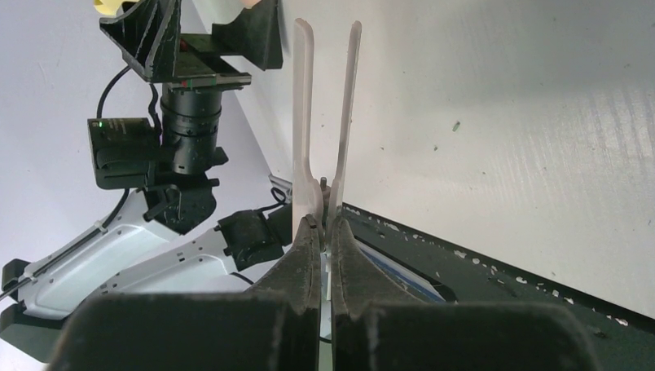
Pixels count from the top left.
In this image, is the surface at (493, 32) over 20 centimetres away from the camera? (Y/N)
N
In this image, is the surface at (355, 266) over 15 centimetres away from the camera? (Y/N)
N
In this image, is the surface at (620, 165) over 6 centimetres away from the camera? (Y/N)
Y
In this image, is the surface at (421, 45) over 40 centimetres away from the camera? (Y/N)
N
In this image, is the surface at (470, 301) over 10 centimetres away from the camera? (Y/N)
Y
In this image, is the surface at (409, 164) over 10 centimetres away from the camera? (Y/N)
Y
